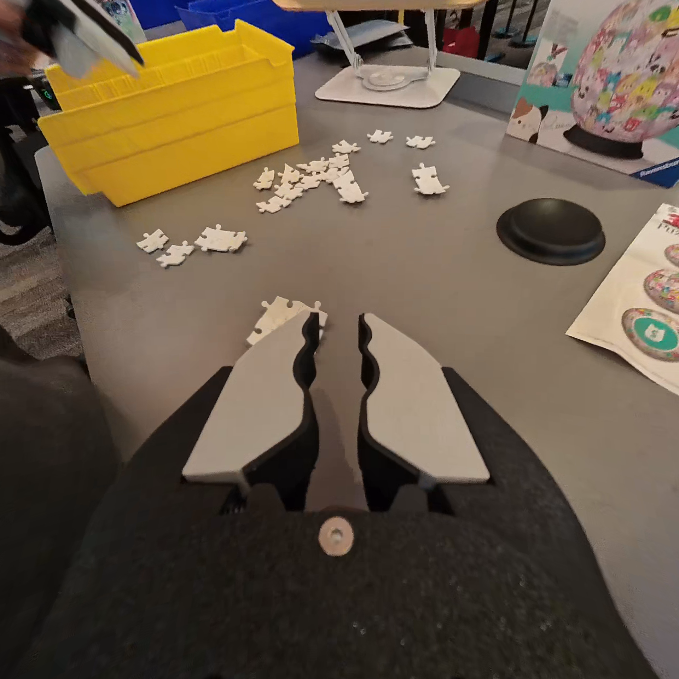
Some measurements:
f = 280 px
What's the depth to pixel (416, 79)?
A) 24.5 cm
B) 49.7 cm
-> B) 49.7 cm
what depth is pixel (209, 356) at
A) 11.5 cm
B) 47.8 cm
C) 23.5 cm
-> C) 23.5 cm
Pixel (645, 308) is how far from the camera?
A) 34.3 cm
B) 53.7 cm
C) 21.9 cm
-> C) 21.9 cm
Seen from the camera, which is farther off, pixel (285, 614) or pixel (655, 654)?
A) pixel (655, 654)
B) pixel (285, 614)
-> A) pixel (655, 654)
